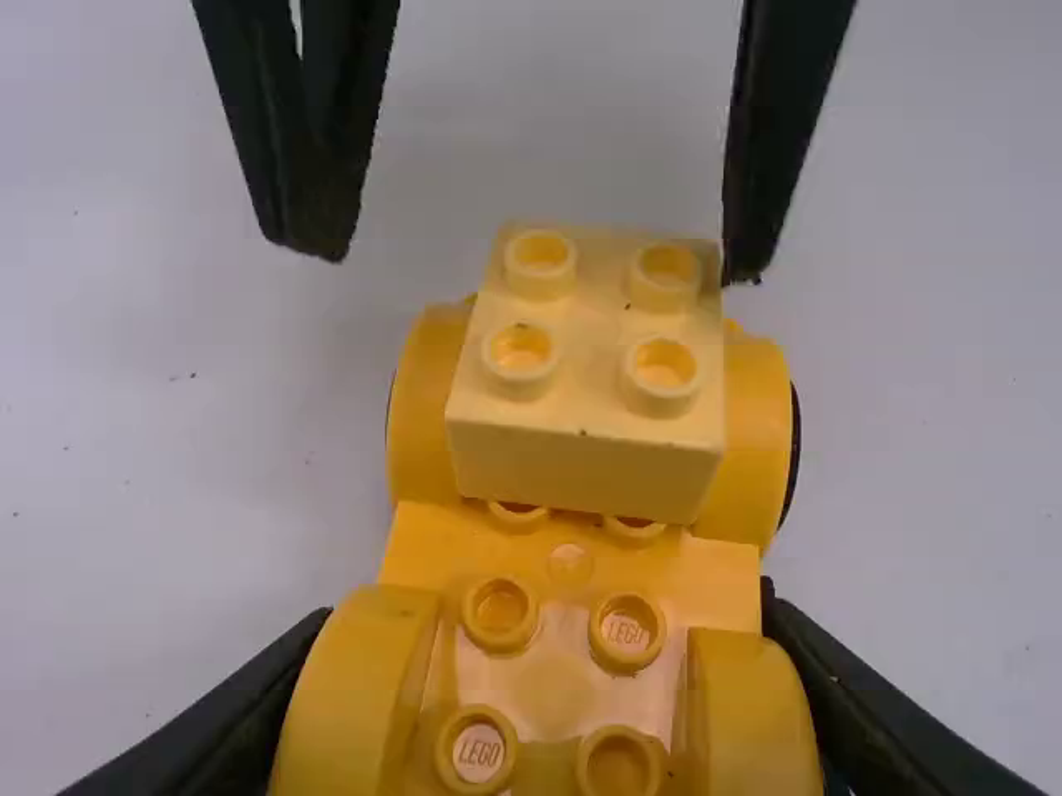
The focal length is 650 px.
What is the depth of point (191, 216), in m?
0.156
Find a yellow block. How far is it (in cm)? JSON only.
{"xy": [584, 407], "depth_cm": 7.6}
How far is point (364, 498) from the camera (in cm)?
11.6
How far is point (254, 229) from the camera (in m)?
0.153
